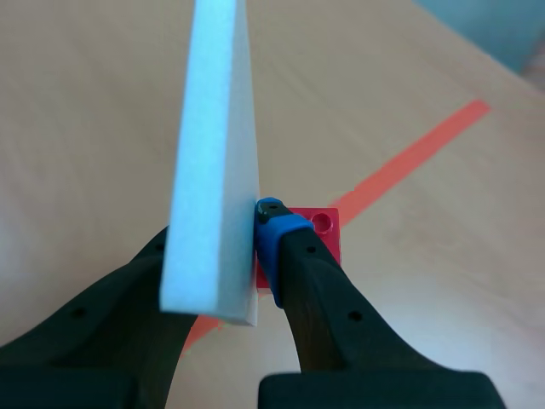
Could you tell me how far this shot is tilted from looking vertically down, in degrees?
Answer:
31°
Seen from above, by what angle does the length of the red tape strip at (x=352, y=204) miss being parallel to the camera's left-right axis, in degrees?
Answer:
40°
